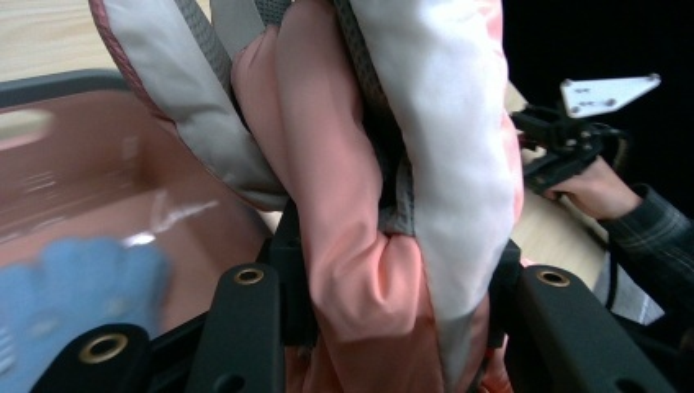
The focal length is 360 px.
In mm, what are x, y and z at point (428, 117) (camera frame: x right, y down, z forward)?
(14, -14, 63)

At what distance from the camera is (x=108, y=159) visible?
21.7cm

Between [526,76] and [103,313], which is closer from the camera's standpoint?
[103,313]

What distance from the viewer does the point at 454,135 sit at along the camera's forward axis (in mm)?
64

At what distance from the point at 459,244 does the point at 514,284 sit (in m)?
0.017

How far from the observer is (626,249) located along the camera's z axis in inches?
17.72

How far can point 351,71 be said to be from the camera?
0.074 metres

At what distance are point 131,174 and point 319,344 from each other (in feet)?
0.689

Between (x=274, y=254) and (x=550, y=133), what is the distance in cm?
43.1

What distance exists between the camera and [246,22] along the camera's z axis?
0.329 feet

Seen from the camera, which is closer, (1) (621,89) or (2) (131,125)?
(2) (131,125)

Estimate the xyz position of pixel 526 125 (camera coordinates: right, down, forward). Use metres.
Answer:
(0.221, -0.089, 0.438)

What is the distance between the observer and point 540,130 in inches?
16.63

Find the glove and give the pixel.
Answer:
(385, 213)

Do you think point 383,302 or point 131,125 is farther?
point 131,125

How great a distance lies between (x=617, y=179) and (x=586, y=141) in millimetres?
85

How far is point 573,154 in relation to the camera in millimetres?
393

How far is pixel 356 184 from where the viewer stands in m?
0.073
